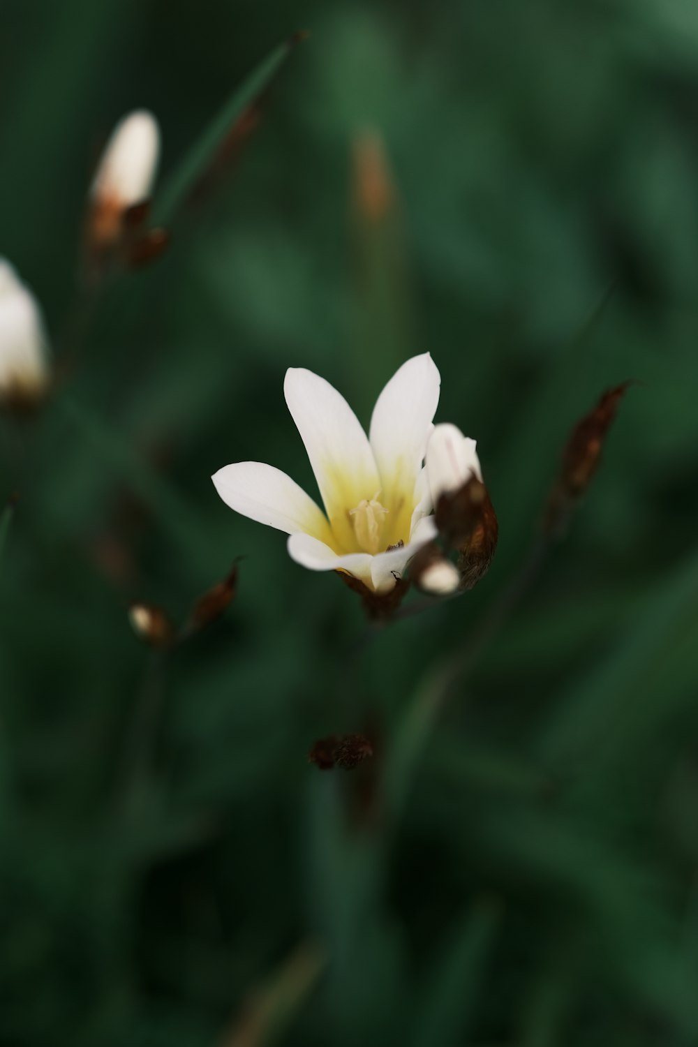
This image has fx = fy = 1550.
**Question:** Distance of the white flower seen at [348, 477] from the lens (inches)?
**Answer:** 6.4 inches

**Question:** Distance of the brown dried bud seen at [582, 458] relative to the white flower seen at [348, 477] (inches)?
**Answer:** 1.0 inches

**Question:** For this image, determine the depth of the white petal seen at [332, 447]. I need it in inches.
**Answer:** 6.2 inches

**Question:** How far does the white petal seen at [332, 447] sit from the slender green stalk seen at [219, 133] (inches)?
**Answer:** 1.7 inches

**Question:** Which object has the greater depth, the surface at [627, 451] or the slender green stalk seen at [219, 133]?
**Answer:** the surface at [627, 451]

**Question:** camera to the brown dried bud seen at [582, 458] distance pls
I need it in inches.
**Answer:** 6.7 inches

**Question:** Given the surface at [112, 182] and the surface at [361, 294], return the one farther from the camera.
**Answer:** the surface at [361, 294]

